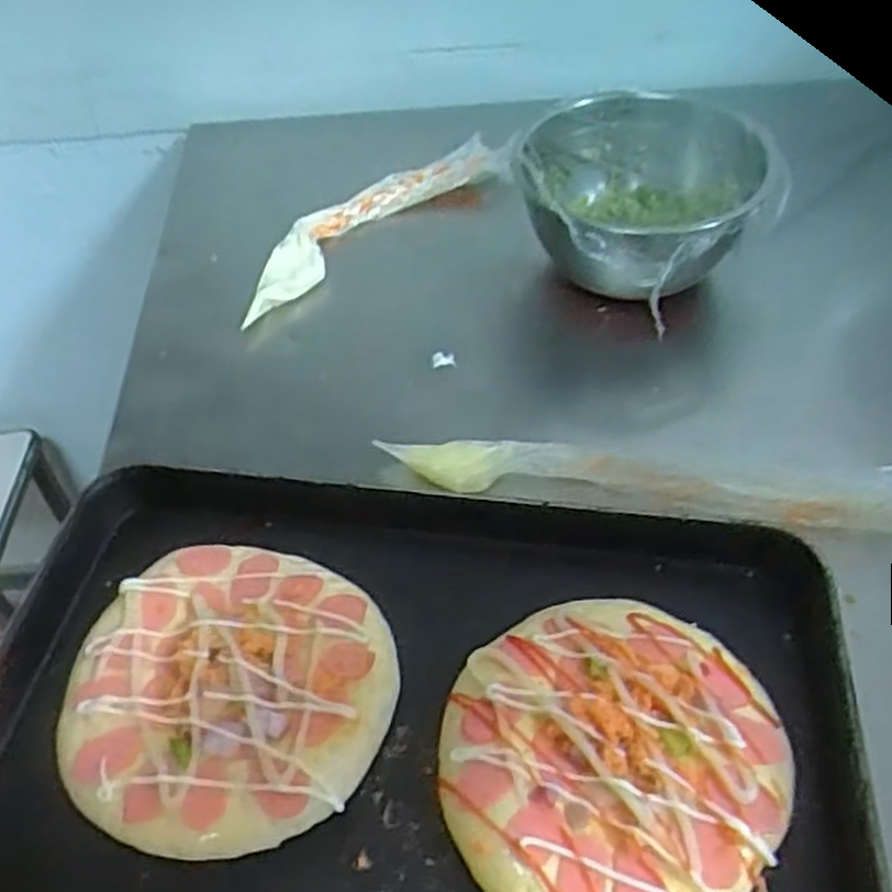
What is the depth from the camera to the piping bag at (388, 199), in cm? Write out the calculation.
Opposite edges: (257, 282), (517, 136)
Actual size parallel to the image plane ≈ 23.8 cm
Size in pixels = √((517 - 257)² + (282 - 136)²) = 298 px
Focal length ≈ 870 px
Distance = focal length · actual size / size in pixels = 870 · 23.8 / 298 = 69.5 cm
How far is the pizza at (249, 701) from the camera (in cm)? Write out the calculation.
Opposite edges: (62, 701), (397, 701)
Actual size parallel to the image plane ≈ 15.9 cm
Size in pixels = 397 - 62 = 335 px
Distance = focal length · actual size / size in pixels = 870 · 15.9 / 335 = 41.3 cm
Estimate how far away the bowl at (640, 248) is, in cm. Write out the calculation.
Opposite edges: (520, 188), (789, 188)
Actual size parallel to the image plane ≈ 19.4 cm
Size in pixels = 789 - 520 = 269 px
Distance = focal length · actual size / size in pixels = 870 · 19.4 / 269 = 62.7 cm
